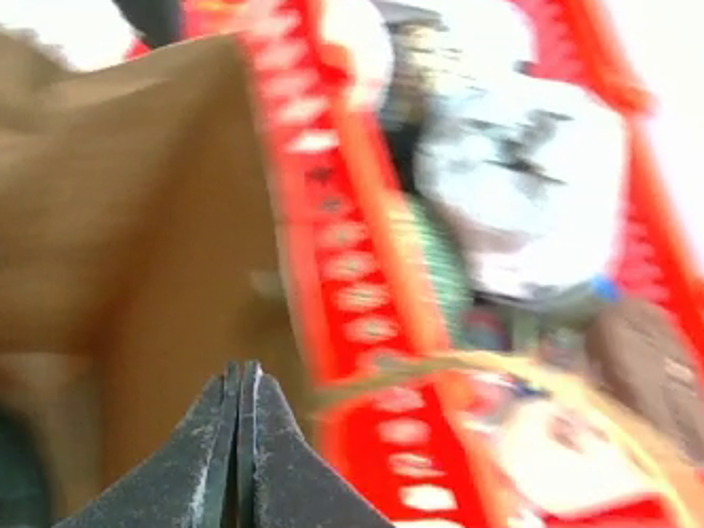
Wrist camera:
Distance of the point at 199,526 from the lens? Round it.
8 cm
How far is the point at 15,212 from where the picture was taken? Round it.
26 cm
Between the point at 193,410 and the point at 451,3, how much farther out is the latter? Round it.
43 cm
